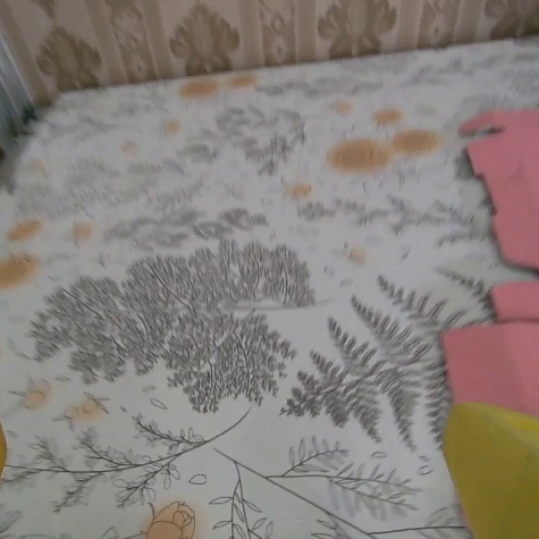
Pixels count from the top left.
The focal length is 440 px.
fingertips → the sheet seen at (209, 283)	15.6 cm
